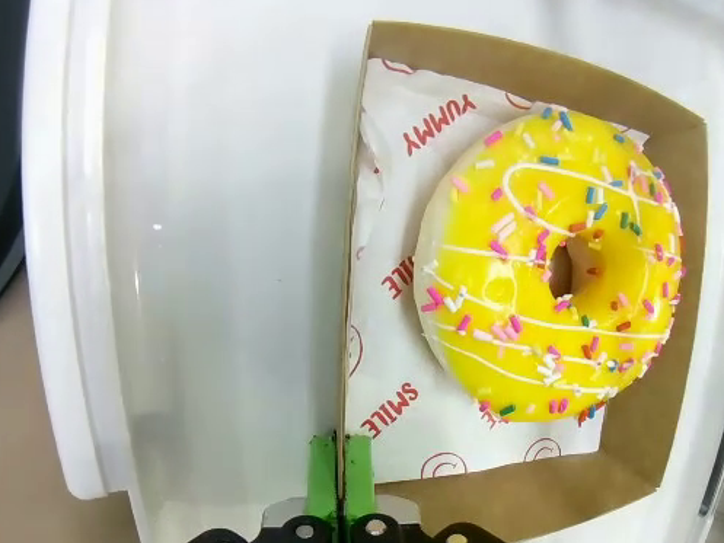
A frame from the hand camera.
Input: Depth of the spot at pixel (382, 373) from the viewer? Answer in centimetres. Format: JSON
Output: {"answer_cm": 15.0}
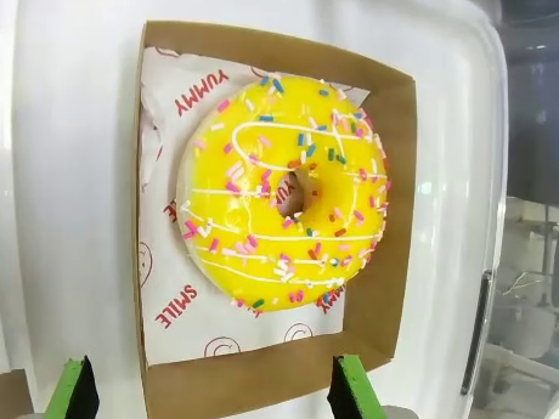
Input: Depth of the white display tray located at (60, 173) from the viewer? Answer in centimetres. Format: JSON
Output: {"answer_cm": 14.3}
